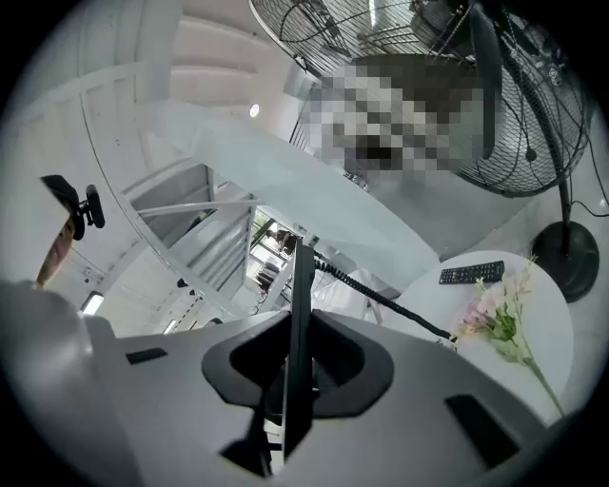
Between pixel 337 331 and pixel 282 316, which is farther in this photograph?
pixel 282 316

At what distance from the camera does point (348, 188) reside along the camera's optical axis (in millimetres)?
547

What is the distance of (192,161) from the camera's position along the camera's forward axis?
2.276 feet

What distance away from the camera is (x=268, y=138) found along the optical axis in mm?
537

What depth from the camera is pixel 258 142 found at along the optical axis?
0.528 metres

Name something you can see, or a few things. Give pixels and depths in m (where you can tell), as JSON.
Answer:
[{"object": "black remote", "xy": [471, 274]}, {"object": "handset", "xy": [298, 314], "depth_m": 0.097}]

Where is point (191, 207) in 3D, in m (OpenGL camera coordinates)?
(-0.471, 0.134, -0.487)

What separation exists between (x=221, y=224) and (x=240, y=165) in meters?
0.305

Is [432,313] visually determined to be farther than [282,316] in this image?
Yes

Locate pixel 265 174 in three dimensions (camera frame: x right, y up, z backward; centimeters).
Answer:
(-18.7, 29.5, -59.4)

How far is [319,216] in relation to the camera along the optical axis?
0.610 m

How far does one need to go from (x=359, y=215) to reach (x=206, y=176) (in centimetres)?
101.6

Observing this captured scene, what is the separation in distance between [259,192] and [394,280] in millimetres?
785

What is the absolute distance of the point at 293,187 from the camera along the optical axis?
0.584 meters

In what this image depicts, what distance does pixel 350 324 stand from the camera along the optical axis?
7.9cm

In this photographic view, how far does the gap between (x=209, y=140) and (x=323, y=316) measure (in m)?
0.925

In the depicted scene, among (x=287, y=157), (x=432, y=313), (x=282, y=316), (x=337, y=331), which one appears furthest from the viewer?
(x=287, y=157)

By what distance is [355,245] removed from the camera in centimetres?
61.9
